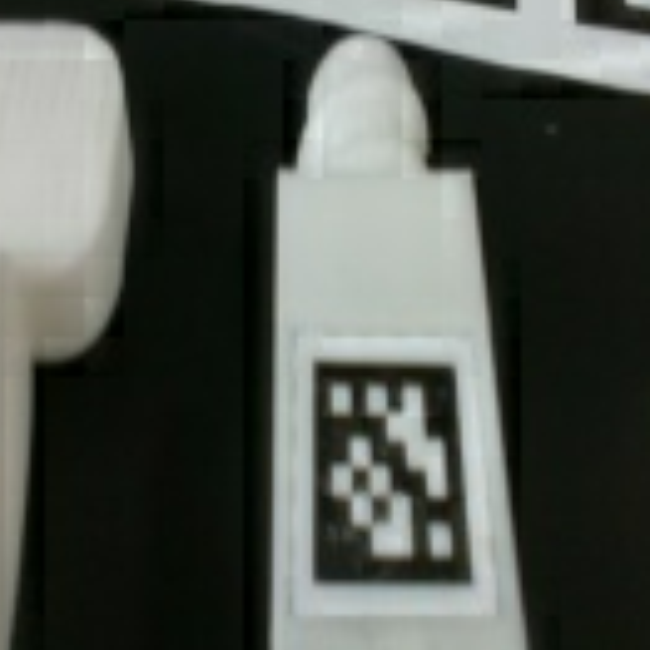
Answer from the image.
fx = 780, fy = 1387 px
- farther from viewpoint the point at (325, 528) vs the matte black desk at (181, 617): the matte black desk at (181, 617)
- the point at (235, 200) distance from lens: 160 mm
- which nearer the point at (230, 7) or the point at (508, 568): the point at (508, 568)
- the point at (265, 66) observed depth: 175 mm
